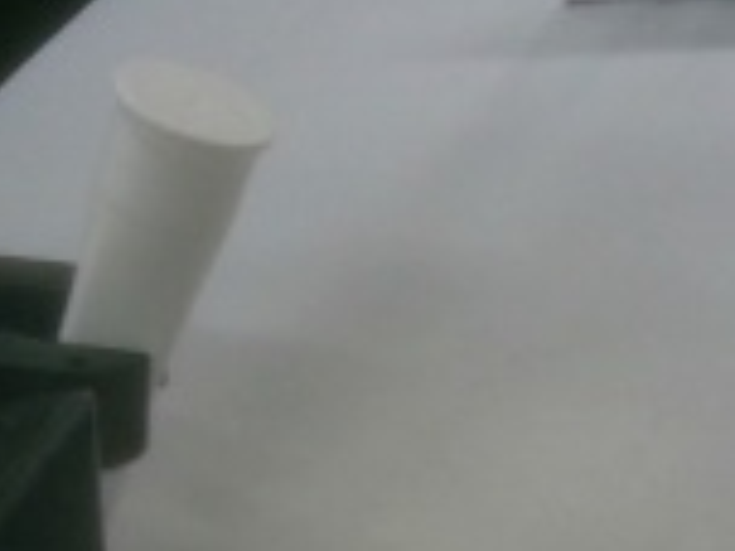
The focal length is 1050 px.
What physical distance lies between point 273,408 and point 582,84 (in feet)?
0.449

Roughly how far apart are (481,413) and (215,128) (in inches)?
4.02

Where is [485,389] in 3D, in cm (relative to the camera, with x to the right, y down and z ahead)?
(2.8, 2.7, 24.5)

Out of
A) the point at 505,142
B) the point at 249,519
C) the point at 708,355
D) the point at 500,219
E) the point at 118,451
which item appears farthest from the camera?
the point at 505,142

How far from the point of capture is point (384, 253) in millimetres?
302

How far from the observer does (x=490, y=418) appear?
0.780ft

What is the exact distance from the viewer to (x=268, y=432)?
26.7 centimetres

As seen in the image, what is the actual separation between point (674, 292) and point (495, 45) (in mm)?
146

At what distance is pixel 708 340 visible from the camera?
0.745 ft

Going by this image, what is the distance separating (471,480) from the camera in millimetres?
226

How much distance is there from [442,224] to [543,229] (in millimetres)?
33

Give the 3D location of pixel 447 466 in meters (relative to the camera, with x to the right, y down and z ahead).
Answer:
(0.018, 0.043, 0.233)

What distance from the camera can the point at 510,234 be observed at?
28.4 centimetres

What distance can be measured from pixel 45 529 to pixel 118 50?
46.2 centimetres

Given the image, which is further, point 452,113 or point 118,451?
point 452,113

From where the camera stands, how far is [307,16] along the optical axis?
44.7cm

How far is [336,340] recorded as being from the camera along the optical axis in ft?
0.929

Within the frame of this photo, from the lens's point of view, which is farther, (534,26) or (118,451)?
(534,26)

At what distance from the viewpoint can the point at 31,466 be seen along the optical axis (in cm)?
8.2

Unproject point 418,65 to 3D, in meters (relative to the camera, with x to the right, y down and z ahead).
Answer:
(0.018, -0.072, 0.375)

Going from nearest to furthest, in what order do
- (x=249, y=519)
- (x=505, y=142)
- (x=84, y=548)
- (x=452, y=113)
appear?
(x=84, y=548)
(x=249, y=519)
(x=505, y=142)
(x=452, y=113)

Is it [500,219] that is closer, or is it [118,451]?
[118,451]

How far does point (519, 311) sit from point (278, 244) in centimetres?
9.7
